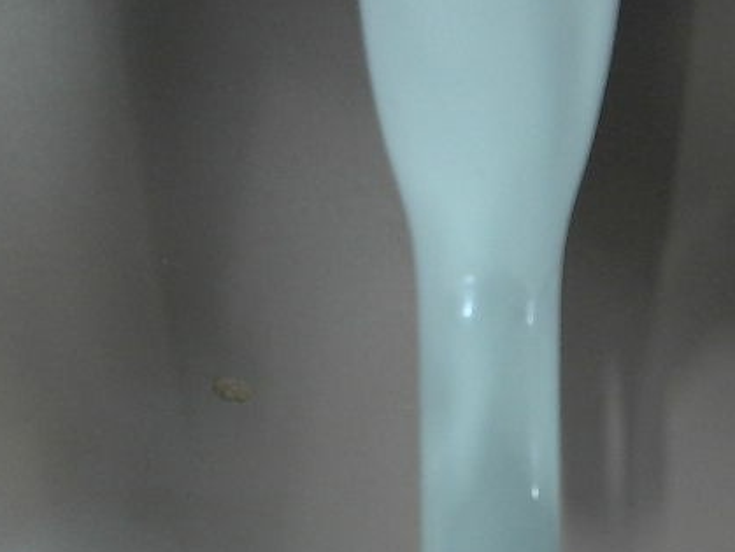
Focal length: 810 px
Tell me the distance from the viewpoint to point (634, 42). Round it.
17 cm.
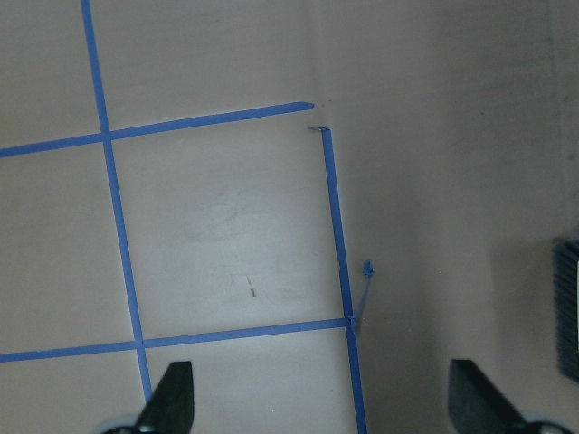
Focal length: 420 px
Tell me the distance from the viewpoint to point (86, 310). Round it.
48 cm.
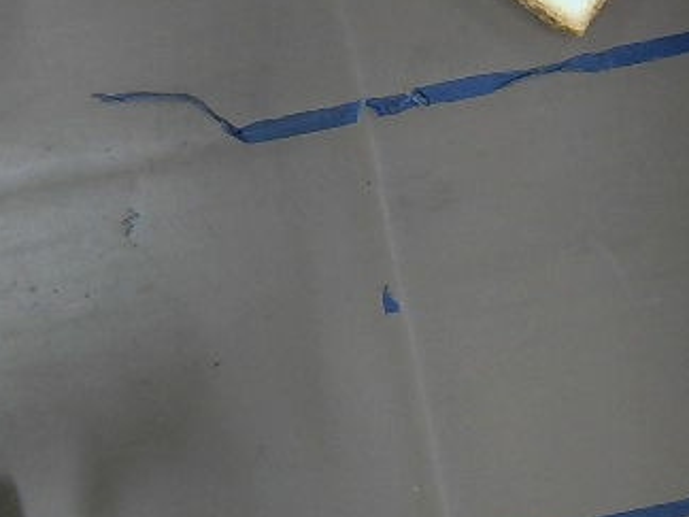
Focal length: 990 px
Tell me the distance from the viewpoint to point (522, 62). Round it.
47 cm.
